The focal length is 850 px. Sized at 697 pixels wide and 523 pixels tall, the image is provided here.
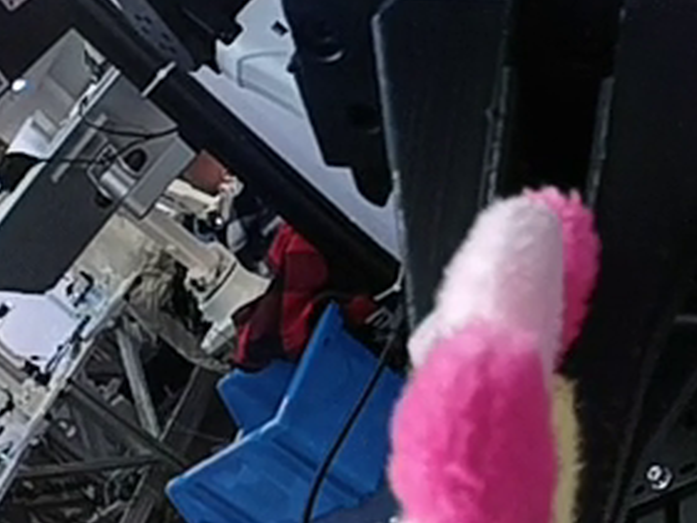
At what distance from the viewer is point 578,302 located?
7.9 cm

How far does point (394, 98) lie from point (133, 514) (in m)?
3.615

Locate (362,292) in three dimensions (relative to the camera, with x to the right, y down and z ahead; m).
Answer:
(0.013, 0.029, 0.792)

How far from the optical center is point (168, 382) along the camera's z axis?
154.80 inches

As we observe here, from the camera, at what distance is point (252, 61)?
1.448ft

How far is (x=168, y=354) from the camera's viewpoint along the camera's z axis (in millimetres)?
4005

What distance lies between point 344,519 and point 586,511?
677 mm

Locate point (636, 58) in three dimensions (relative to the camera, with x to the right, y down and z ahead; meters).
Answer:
(0.033, -0.024, 0.093)

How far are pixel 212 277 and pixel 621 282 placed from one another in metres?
1.300

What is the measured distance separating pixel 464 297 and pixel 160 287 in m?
3.914

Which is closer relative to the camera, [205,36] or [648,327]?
[648,327]

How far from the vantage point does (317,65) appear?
0.425 ft

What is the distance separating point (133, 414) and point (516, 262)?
3.899 m

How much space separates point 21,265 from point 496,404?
1.024 metres

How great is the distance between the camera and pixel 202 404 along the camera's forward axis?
3888 mm

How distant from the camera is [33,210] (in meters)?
0.938

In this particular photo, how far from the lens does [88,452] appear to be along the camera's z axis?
3517 millimetres

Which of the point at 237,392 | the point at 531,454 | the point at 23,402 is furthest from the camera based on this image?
the point at 23,402

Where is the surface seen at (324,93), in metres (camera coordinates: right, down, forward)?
(-0.004, -0.027, 0.137)

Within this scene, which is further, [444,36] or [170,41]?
[170,41]

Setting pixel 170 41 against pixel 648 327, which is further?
pixel 170 41

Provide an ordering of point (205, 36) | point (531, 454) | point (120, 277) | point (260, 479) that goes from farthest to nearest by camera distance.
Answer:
point (120, 277)
point (260, 479)
point (205, 36)
point (531, 454)

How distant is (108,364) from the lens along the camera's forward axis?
3927 millimetres
